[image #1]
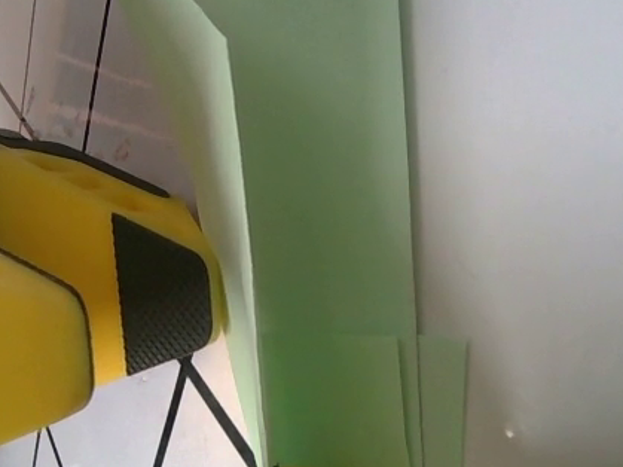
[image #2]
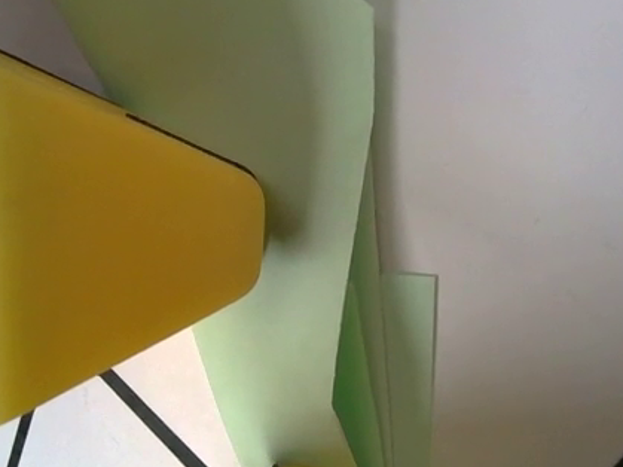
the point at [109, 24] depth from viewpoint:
0.111 metres
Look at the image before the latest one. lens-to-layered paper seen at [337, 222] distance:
0.095 metres
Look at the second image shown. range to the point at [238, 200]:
0.075 metres
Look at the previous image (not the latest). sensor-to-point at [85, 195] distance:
0.107 metres
